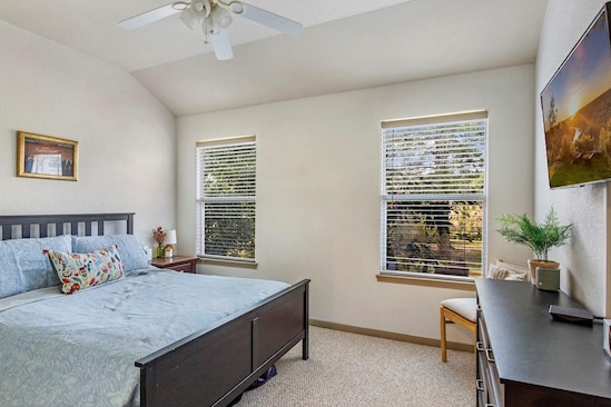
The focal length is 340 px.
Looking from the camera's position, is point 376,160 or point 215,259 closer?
point 376,160

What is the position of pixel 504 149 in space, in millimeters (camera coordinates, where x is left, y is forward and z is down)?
(-1734, 3059, -475)

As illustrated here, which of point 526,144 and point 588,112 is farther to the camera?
point 526,144

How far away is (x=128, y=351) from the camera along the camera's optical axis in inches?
60.5

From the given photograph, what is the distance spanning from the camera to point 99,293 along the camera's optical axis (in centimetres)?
252

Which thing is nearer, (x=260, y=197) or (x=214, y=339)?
(x=214, y=339)

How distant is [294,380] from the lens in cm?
263

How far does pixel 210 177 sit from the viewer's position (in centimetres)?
451

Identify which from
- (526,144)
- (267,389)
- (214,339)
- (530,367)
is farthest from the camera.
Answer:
(526,144)

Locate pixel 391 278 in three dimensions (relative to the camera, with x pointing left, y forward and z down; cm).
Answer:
(-83, 343, 73)

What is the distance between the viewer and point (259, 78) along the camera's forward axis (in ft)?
12.0

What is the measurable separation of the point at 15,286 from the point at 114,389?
159cm

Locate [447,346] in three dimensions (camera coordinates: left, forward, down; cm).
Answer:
(-130, 325, 130)

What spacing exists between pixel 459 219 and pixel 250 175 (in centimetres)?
237

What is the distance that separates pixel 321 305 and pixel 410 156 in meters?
1.82

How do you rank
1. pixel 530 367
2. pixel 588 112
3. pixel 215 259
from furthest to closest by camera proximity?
1. pixel 215 259
2. pixel 588 112
3. pixel 530 367

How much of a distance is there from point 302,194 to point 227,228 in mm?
1187

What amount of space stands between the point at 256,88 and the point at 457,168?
2265 mm

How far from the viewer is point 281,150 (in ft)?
13.0

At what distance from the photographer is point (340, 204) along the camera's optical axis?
12.1 ft

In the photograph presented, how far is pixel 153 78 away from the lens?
3949mm

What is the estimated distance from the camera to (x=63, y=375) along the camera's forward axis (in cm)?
159

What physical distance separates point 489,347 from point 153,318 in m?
1.69
